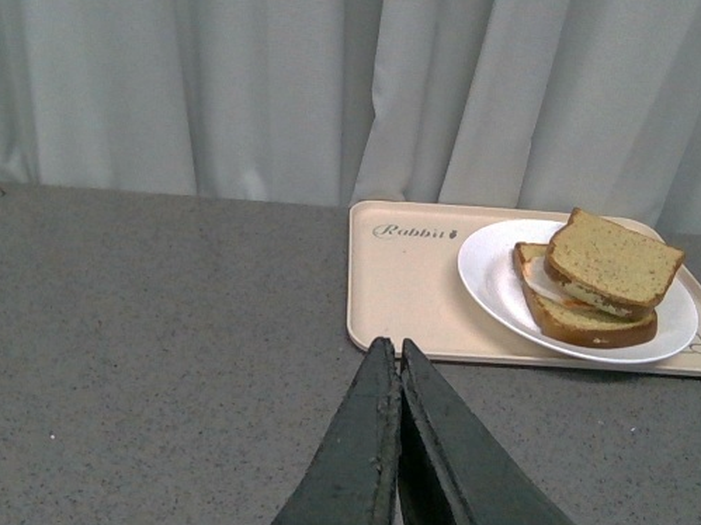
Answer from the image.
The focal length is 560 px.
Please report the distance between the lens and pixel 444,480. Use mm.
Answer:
68mm
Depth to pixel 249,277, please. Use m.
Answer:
0.572m
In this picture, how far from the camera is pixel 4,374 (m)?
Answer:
0.438m
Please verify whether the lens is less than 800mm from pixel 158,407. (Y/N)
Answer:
Y
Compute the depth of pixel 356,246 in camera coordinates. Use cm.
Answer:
63.2cm
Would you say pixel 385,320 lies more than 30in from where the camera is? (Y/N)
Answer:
N
